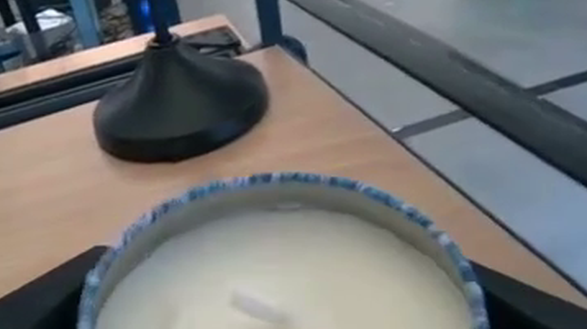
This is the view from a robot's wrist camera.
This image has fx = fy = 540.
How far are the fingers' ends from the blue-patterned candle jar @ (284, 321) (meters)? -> 0.029 m
